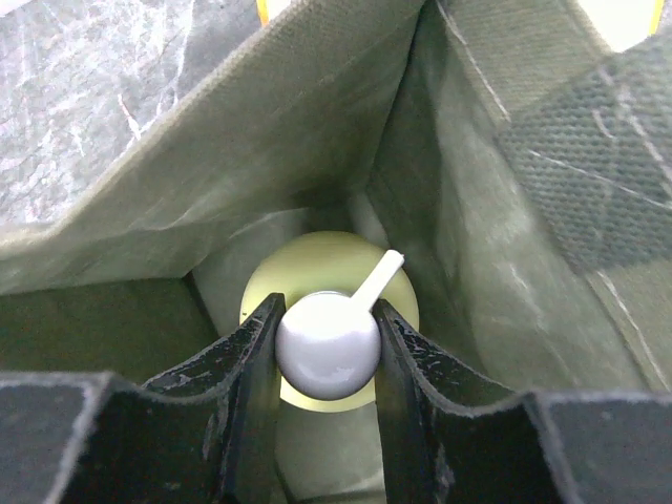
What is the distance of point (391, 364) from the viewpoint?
100 mm

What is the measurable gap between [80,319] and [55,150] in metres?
0.245

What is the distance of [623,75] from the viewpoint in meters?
0.071

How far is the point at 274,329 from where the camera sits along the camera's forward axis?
0.119m

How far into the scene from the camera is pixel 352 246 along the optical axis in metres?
0.161

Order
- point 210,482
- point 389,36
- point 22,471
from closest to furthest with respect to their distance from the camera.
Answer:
point 22,471
point 210,482
point 389,36

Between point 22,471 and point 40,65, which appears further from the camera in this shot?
point 40,65

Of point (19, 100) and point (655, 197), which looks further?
point (19, 100)

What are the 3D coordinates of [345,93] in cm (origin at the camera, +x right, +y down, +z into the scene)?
(0.3, -4.8, 12.1)

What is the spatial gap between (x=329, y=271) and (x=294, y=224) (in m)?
0.217

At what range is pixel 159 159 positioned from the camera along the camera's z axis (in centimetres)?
8.9

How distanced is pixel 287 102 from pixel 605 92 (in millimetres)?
69

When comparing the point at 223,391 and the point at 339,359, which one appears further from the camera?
the point at 339,359

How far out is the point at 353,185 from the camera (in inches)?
11.58

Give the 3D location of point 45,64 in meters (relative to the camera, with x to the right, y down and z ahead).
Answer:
(-0.266, -0.175, 0.374)

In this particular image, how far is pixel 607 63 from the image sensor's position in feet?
0.236

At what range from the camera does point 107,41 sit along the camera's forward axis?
1.224 feet

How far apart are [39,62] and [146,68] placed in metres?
0.100

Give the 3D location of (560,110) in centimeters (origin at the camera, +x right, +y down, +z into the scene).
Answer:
(4.7, -3.0, 8.4)

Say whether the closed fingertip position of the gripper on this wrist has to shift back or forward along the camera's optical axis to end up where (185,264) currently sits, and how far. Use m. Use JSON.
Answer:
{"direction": "forward", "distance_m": 0.161}

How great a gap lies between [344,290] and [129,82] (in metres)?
0.338

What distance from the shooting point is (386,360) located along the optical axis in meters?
0.109

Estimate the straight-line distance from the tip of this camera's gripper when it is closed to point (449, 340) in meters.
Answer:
0.176

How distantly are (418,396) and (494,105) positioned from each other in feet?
0.232

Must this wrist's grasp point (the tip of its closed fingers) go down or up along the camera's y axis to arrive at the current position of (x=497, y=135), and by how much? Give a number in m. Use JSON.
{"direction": "up", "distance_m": 0.049}

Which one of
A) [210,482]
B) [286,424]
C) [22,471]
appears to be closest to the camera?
[22,471]

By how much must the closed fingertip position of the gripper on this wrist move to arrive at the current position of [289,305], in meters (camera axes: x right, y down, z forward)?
(-0.018, 0.000, 0.003)
